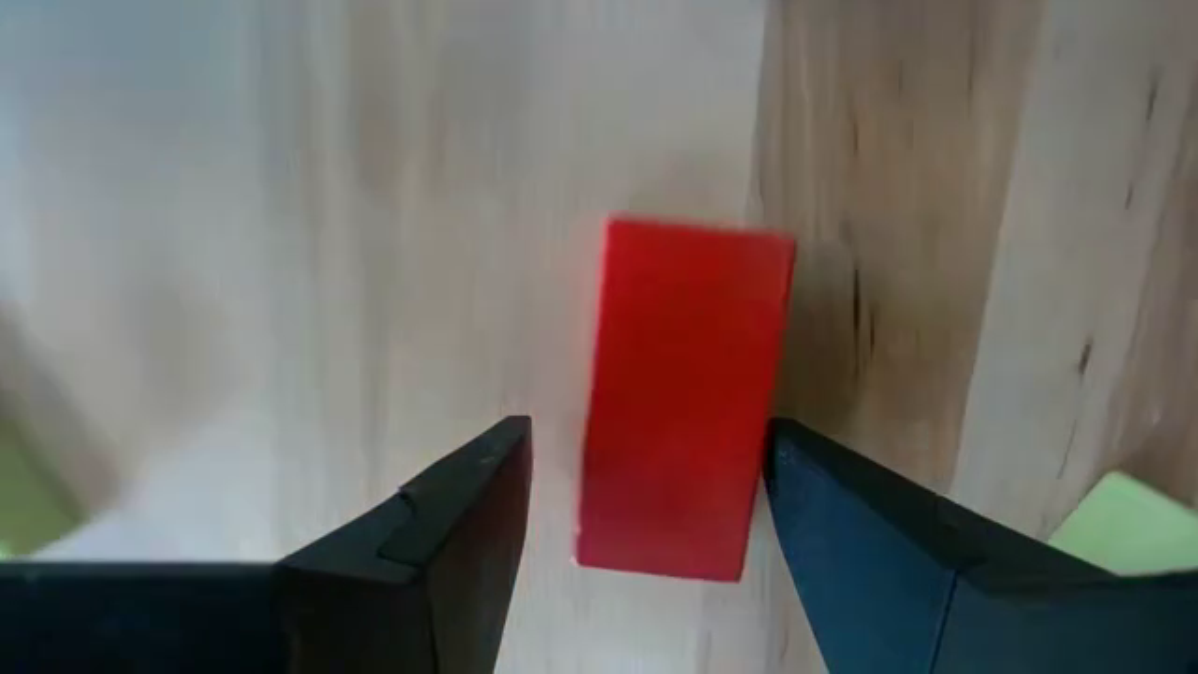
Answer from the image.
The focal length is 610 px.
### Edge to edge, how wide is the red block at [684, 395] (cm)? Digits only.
2.8

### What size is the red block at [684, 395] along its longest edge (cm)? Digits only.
5.7

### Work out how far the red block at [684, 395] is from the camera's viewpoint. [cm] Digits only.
9.4

